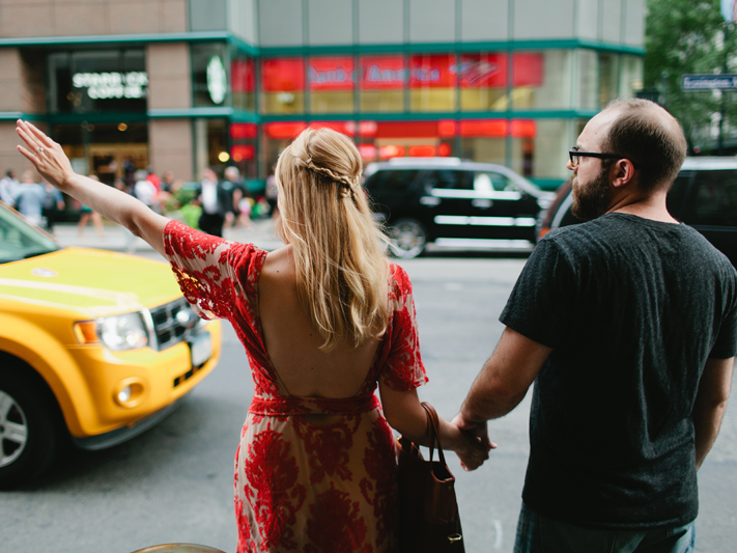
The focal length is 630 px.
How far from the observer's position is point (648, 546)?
1604 millimetres

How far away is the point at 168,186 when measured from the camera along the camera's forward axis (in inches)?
686

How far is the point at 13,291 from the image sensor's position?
3522 millimetres

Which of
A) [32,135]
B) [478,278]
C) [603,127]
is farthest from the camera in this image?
[478,278]

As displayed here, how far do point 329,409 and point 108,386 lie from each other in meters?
2.20

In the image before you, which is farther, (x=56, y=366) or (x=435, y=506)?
(x=56, y=366)

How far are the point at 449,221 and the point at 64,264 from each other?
399 inches

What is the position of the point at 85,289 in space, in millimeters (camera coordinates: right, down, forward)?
(-1650, 79, 3668)

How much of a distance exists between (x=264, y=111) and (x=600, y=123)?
21123 millimetres

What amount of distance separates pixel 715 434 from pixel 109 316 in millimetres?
2975

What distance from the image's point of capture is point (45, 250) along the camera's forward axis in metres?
4.46

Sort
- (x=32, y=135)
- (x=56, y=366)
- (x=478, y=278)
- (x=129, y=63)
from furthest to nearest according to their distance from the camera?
(x=129, y=63) > (x=478, y=278) > (x=56, y=366) > (x=32, y=135)

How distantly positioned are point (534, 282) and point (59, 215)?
67.4ft

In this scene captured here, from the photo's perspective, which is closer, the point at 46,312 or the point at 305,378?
the point at 305,378

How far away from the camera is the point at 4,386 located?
137 inches

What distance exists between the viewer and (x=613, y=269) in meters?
1.50

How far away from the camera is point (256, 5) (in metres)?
21.1

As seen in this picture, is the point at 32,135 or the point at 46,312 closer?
the point at 32,135

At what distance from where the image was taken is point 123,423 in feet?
11.8

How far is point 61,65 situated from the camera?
19805mm

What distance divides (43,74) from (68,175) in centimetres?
2122

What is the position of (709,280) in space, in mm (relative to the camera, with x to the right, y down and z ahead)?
(839, 10, 1580)

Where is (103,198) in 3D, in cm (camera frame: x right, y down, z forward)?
(-81, -24, 193)
